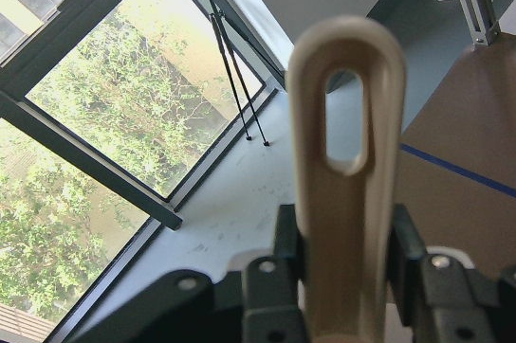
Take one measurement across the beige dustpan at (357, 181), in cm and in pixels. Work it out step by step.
Actual span ≈ 2.8 cm
Opposite edges: (297, 181), (393, 181)
Span in pixels = 393 − 297 = 96 px
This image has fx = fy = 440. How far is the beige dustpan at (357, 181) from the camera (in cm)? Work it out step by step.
Distance from the camera = focal length × actual span ÷ span in pixels = 440 × 2.8 ÷ 96 = 12.8 cm
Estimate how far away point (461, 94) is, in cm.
64.2
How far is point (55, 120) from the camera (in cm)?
167.2
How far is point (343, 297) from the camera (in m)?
0.152
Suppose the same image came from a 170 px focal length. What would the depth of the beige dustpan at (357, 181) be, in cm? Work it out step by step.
Distance from the camera = focal length × actual span ÷ span in pixels = 170 × 2.8 ÷ 96 = 5.0 cm
